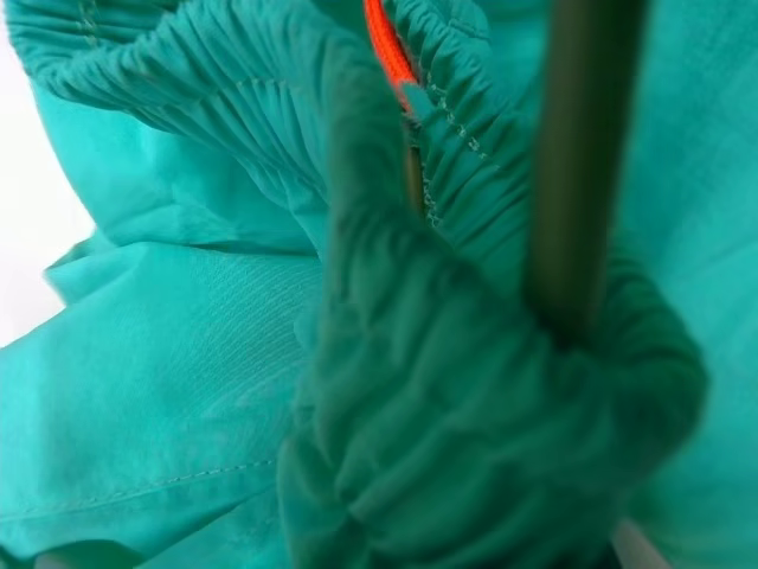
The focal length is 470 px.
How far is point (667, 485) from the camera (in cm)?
10.1
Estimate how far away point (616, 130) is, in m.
0.061
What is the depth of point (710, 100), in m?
0.127
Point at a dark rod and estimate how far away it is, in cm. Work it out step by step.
Location: (596, 38)
Opposite edges: (535, 163), (619, 172)
Apparent span = sqrt((619 - 535)^2 + (172 - 163)^2) = 84 px
True span ≈ 1.1 cm
Depth = focal length * true span / apparent span = 470 * 1.1 / 84 = 6.2 cm
